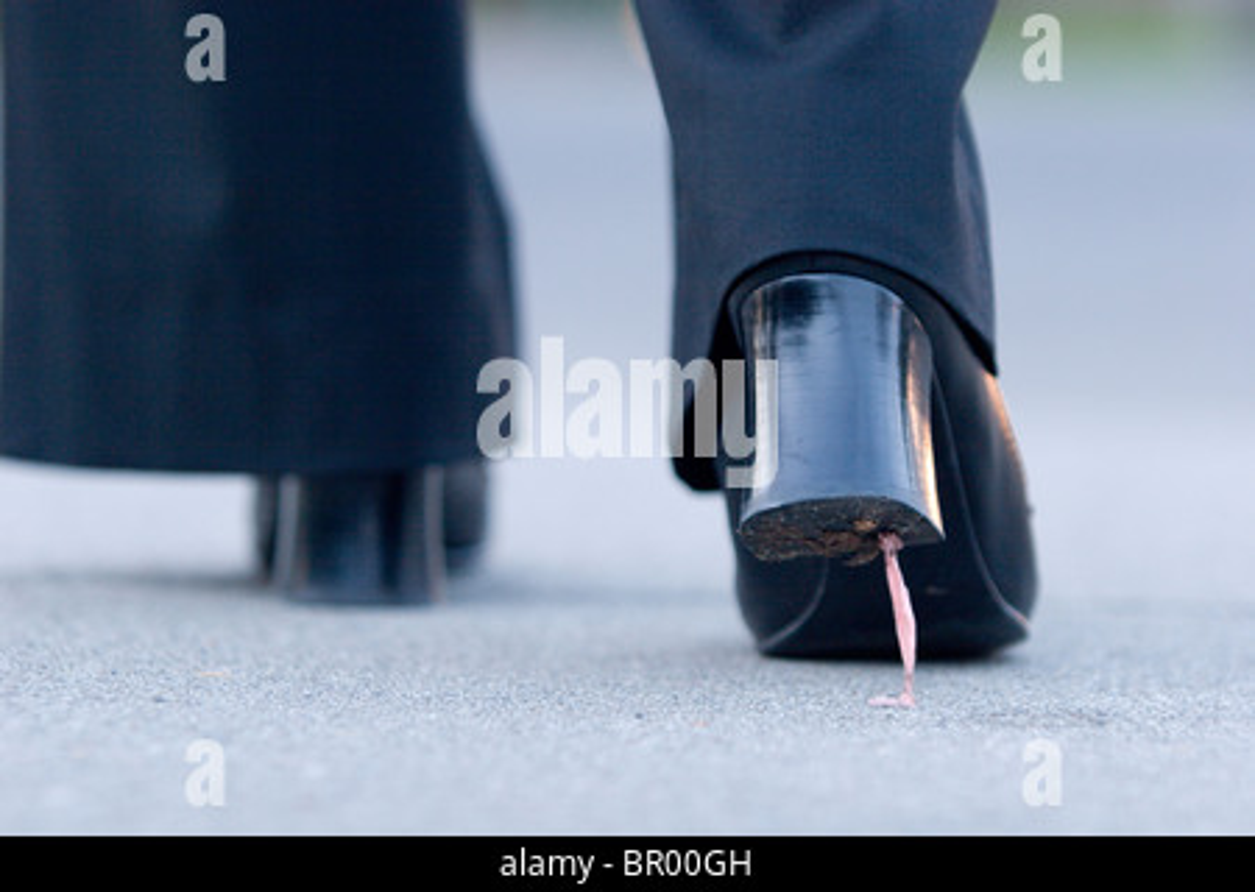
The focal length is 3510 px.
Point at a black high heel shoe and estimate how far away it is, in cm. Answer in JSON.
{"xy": [874, 475], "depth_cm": 89.3}
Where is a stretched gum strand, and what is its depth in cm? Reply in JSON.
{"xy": [899, 623], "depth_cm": 93.3}
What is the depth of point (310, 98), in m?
1.17
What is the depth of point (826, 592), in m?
1.00
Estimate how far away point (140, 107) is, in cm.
115.6
